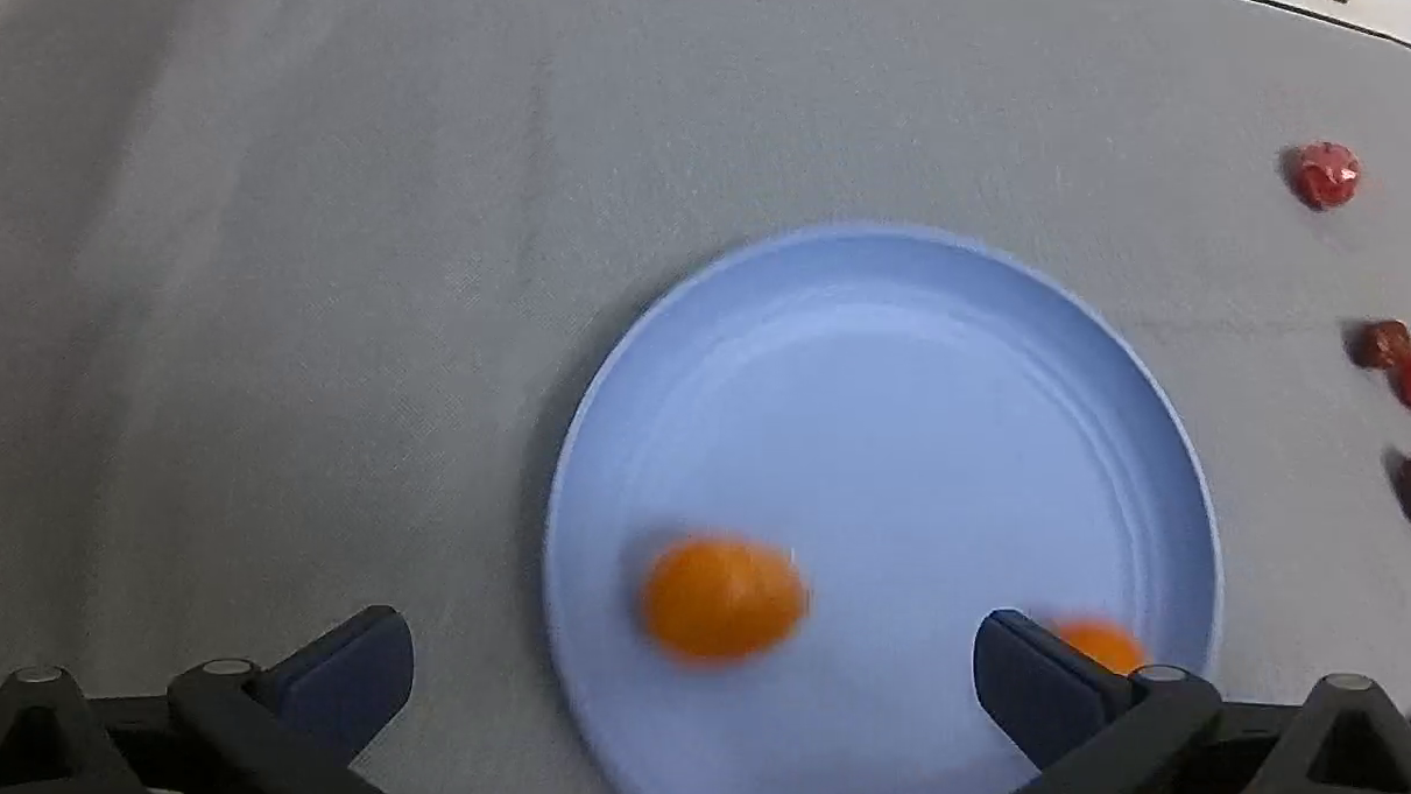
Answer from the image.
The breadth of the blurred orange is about 0.044m.
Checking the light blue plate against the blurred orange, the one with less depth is the blurred orange.
